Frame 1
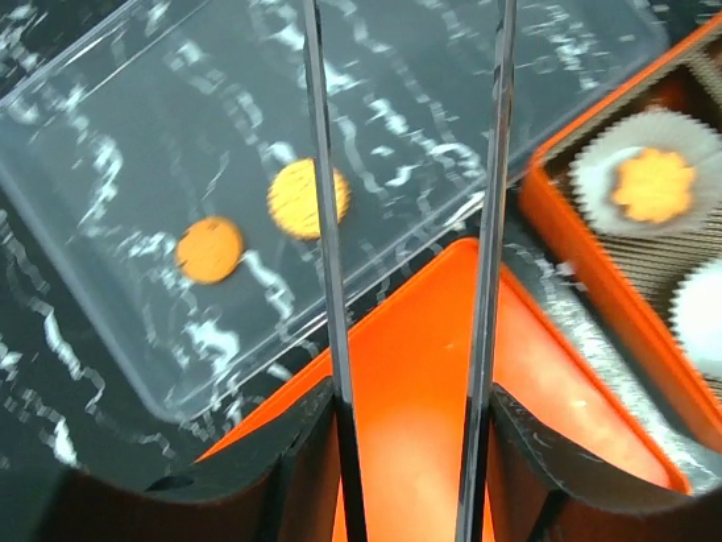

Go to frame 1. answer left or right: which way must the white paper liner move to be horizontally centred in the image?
left
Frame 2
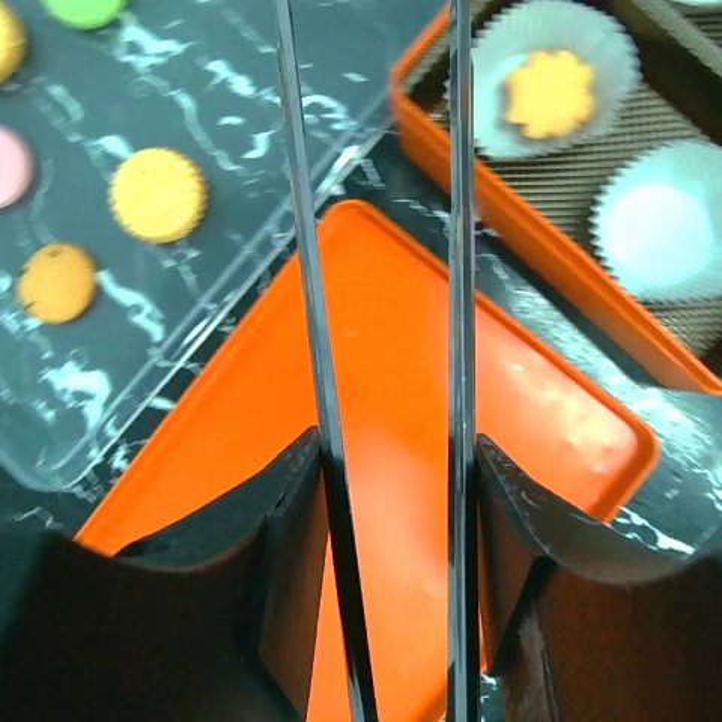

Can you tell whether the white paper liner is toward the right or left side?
right
